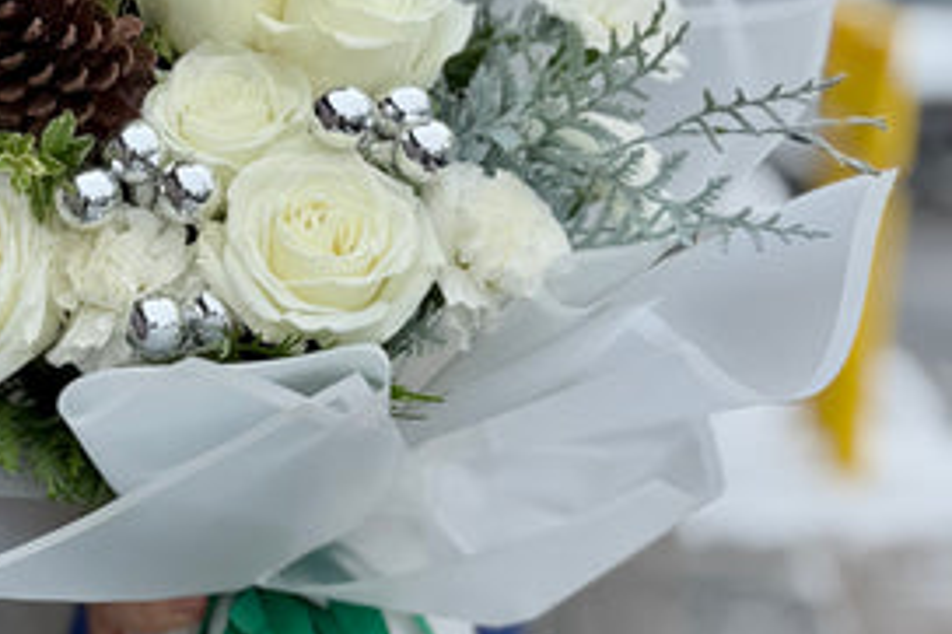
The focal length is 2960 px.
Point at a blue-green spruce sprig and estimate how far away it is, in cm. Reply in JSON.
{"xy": [603, 162], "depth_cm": 118.2}
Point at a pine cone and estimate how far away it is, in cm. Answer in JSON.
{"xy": [50, 47], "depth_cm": 112.5}
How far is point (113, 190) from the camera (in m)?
1.14
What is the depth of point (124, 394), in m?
1.11
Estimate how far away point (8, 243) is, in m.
1.14
